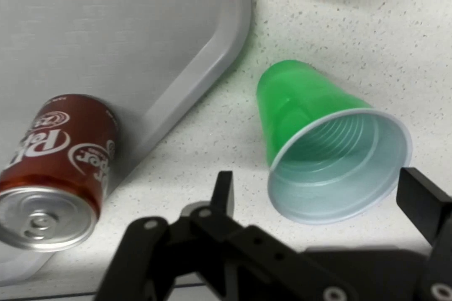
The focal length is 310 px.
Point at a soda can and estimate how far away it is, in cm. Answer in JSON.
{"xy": [57, 162], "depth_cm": 17.3}
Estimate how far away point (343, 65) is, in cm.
27.4
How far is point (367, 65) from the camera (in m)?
0.28
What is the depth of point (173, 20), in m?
0.22
